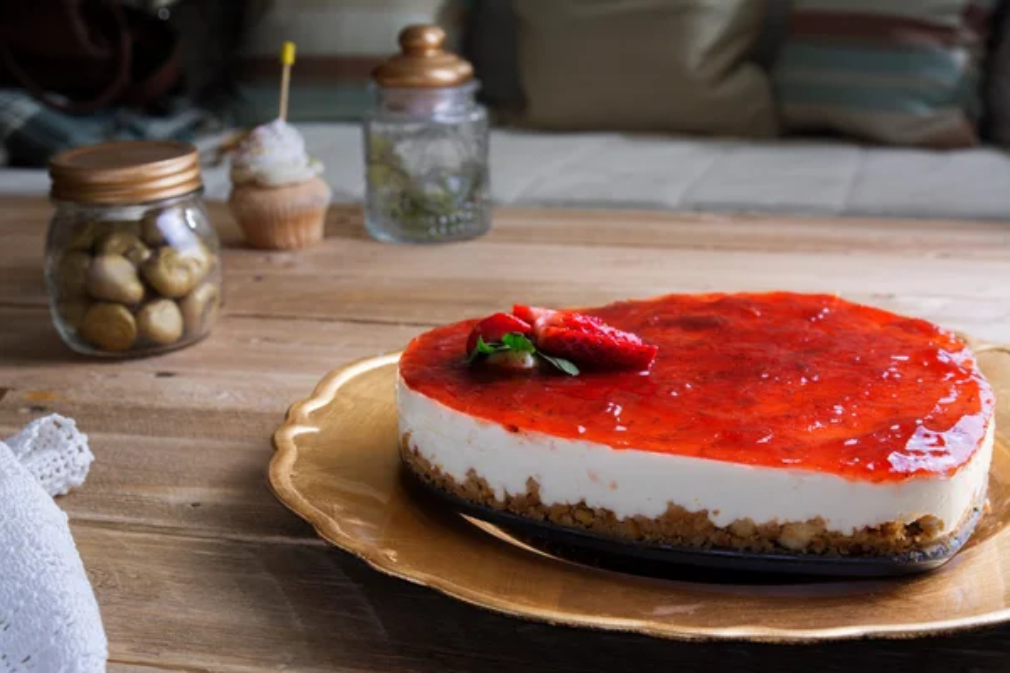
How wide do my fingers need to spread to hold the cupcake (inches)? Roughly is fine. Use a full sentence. From the image, the width of the cupcake is estimated at 2 inches.
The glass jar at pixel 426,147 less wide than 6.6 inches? Yep.
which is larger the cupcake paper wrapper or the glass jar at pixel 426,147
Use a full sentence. Comparing the real dimensions of the cupcake paper wrapper and the glass jar at pixel 426,147, the bigger is the glass jar.
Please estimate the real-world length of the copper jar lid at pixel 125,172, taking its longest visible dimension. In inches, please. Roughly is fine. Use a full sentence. Judging from the image, the copper jar lid at pixel 125,172 is about 3 inches long.
